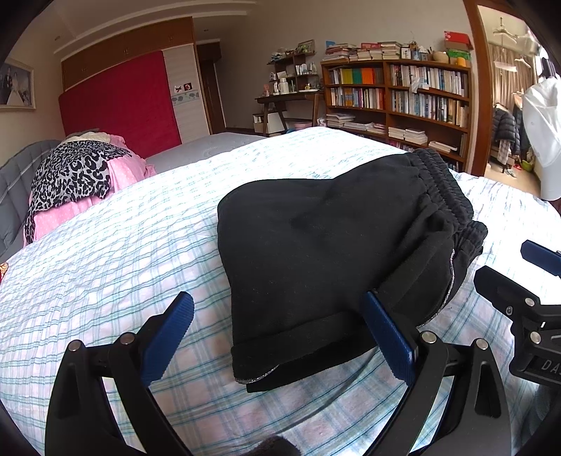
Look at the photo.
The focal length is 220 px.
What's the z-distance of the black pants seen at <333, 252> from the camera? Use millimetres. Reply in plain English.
From the viewpoint of this photo, the black pants seen at <333, 252> is 170 mm away.

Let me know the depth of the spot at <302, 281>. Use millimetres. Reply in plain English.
From the viewpoint of this photo, the spot at <302, 281> is 146 mm away.

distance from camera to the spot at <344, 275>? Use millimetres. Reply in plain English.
The spot at <344, 275> is at a depth of 152 mm.

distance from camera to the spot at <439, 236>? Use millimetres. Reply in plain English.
In this image, the depth of the spot at <439, 236> is roughly 144 mm.

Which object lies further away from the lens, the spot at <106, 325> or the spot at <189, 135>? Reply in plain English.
Of the spot at <106, 325> and the spot at <189, 135>, the one sitting further away is the spot at <189, 135>.

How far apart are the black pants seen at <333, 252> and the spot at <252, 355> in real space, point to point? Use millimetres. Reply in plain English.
A straight line from the black pants seen at <333, 252> to the spot at <252, 355> would be 101 mm long.

